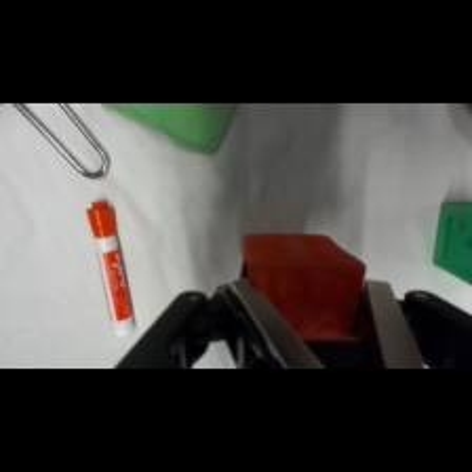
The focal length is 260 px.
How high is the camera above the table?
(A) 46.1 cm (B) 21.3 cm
(B)
